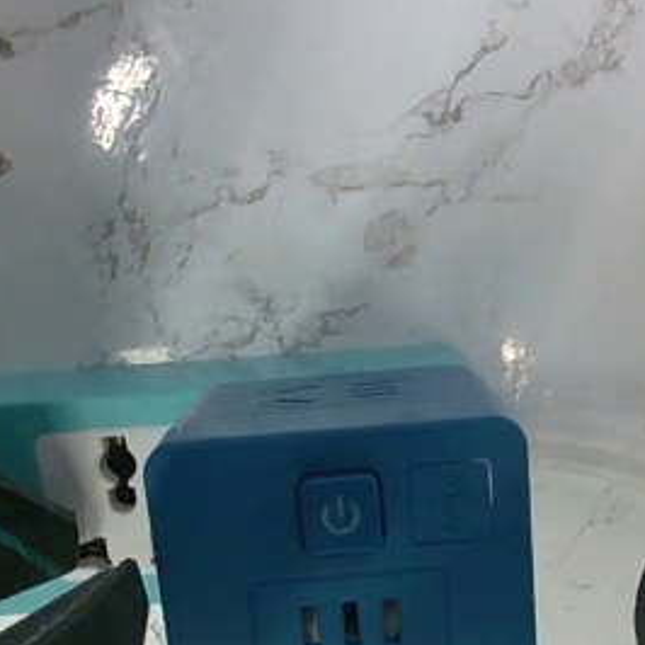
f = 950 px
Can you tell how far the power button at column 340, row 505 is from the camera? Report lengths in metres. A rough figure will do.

0.14

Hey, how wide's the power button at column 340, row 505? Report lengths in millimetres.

12

